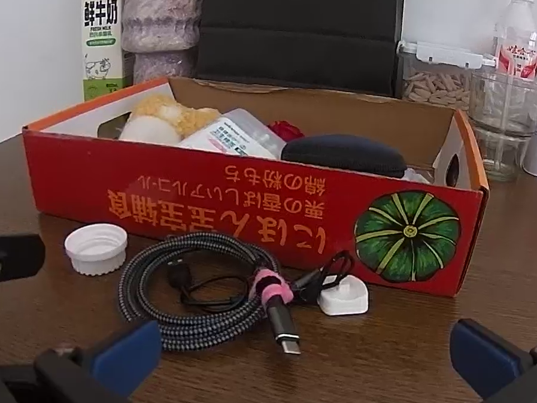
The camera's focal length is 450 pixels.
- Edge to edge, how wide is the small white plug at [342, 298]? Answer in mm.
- 28 millimeters, roughly.
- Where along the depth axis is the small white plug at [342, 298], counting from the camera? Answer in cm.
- 23.9 centimeters.
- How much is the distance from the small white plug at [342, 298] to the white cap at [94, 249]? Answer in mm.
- Close to 151 millimeters.
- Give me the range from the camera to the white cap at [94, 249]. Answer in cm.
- 24.9 centimeters, roughly.
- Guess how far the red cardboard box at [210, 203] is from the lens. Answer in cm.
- It's about 26.7 centimeters away.
